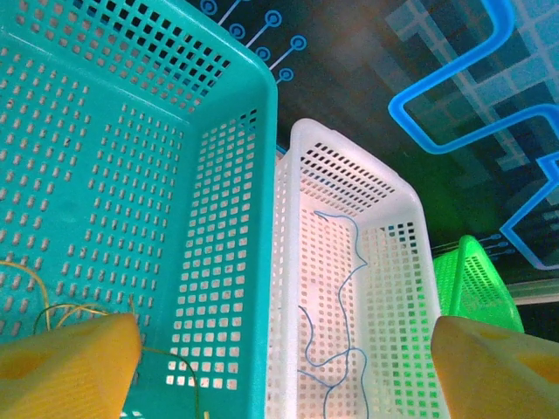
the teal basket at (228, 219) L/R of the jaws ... Left.
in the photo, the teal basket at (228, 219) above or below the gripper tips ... Above.
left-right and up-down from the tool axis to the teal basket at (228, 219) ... 5.0 centimeters left, 7.1 centimeters down.
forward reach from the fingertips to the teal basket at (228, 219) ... 19.4 centimeters.
